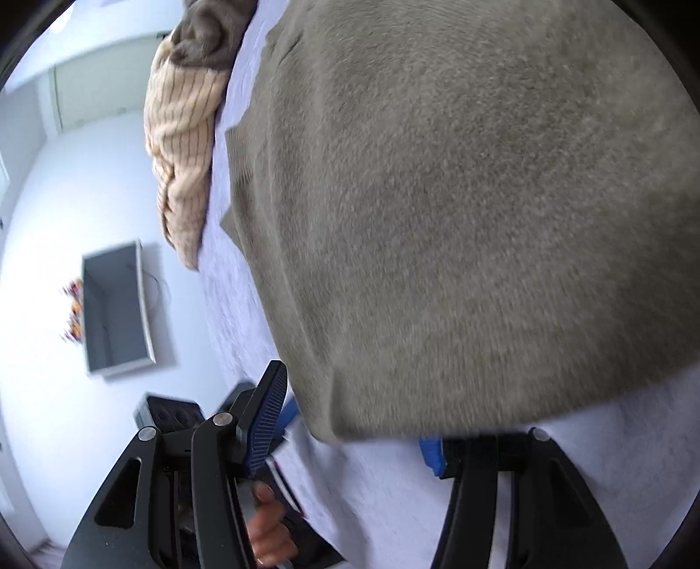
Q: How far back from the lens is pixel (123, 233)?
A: 1167 millimeters
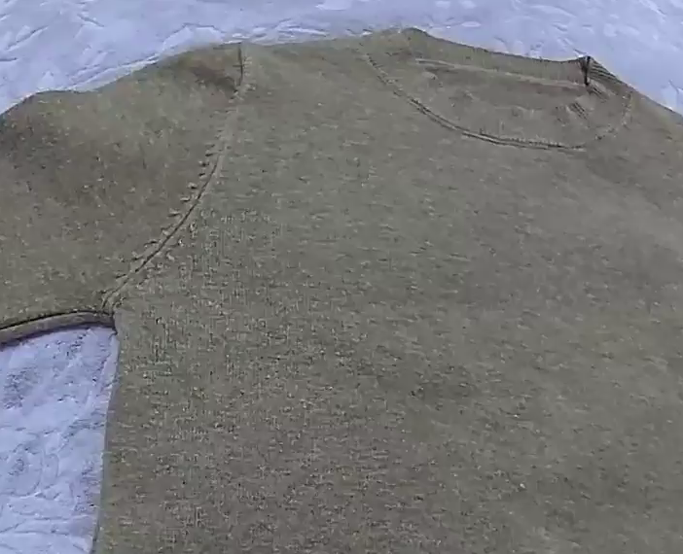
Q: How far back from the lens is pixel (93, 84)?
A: 347 millimeters
